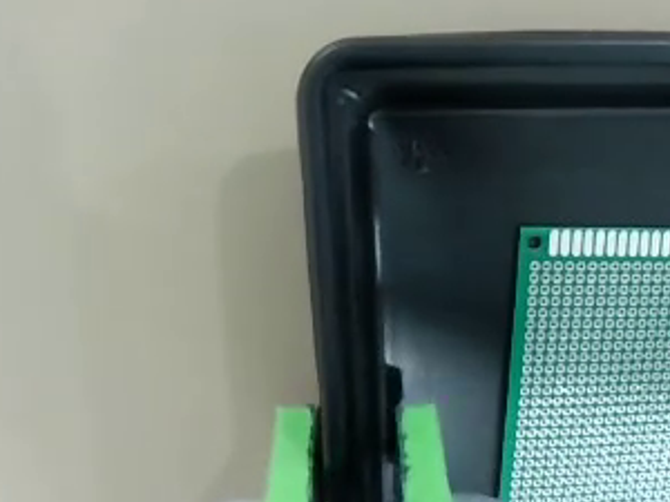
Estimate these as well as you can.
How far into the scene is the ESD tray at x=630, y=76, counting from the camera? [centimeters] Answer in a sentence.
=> The z-distance from the camera to the ESD tray at x=630, y=76 is 13.2 centimeters.
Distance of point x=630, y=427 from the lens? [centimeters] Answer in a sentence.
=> The range from the camera to point x=630, y=427 is 17.2 centimeters.
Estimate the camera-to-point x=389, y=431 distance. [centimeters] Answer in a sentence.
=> From the lens, point x=389, y=431 is about 15.3 centimeters away.
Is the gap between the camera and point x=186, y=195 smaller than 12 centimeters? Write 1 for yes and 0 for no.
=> 0
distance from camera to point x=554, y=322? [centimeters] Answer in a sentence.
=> Looking through the camera, point x=554, y=322 is about 16.5 centimeters away.
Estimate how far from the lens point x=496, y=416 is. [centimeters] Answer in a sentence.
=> The range from the camera to point x=496, y=416 is 17.1 centimeters.
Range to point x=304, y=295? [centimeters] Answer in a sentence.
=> The z-distance from the camera to point x=304, y=295 is 16.5 centimeters.
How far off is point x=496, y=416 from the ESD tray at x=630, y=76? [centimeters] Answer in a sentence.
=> Point x=496, y=416 lies at a distance from the ESD tray at x=630, y=76 of about 7.9 centimeters.
